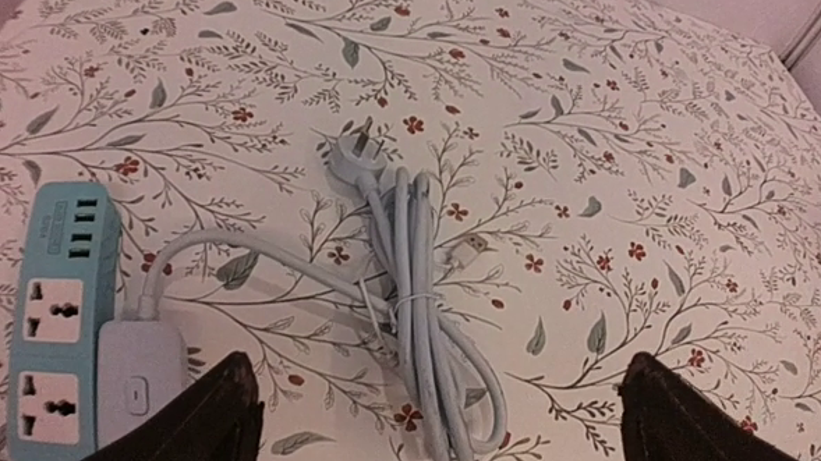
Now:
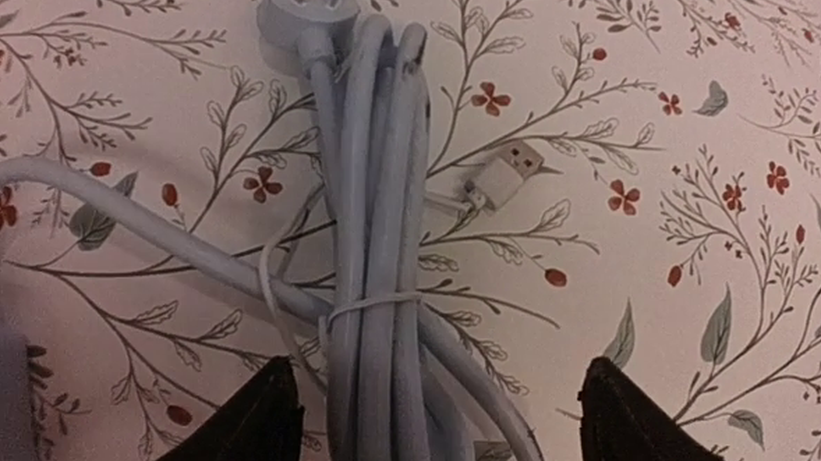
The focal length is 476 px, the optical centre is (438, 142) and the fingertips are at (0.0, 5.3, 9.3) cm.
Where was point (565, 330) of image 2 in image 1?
[505, 331]
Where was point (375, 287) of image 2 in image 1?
[418, 290]
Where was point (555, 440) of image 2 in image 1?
[507, 388]
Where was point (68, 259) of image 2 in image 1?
[216, 295]
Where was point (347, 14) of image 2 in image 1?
[382, 165]
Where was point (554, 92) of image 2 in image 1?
[492, 207]
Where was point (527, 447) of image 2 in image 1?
[496, 387]
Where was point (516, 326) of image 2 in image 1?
[478, 328]
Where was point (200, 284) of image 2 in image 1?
[307, 307]
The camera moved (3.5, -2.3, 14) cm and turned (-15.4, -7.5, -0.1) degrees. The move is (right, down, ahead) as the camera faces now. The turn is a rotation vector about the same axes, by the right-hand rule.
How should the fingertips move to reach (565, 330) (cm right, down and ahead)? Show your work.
Same point in image 1: (505, 331)
Lens distortion: large, but it has little effect on this depth
Without the rotation = (505, 331) rotated by (15.4, 7.5, 0.1) degrees = (564, 197)
Disparity in y = 197 - 330 = -133 px
Pixels from centre = 197 - 142 = 55 px
Depth = (focal length * move down - pixels from centre * move ahead) / disparity = (476 * (-2.3) - 55 * 14) / (-133) = (-1094.8 - 770) / (-133) = -1864.8 / (-133) = 14.0 cm
Right of the camera ~ 4.0 cm
Down from the camera ~ 6.0 cm
From the fingertips = (right, down, depth) - fingertips = (4.0, 6.0, 14.0) - (0.0, 5.3, 9.3) = (4.0, 0.7, 4.7) cm
Would the fingertips close on that exact spot? no
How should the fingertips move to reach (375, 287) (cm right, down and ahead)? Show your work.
Same point in image 1: (418, 290)
Lens distortion: small
Without the rotation = (418, 290) rotated by (15.4, 7.5, 0.1) degrees = (480, 158)
Disparity in y = 158 - 287 = -129 px
Pixels from centre = 158 - 142 = 16 px
Depth = (focal length * move down - pixels from centre * move ahead) / disparity = (476 * (-2.3) - 16 * 14) / (-129) = (-1094.8 - 224) / (-129) = -1318.8 / (-129) = 10.2 cm
Right of the camera = (x - centre x) * depth / focal length = (375 - 438) * 10.2 / 476 = -1.3 cm
Down from the camera = (y - centre y) * depth / focal length = (287 - 142) * 10.2 / 476 = 3.1 cm
From the fingertips = (right, down, depth) - fingertips = (-1.3, 3.1, 10.2) - (0.0, 5.3, 9.3) = (-1.3, -2.2, 0.9) cm
Would the fingertips close on that exact spot? no
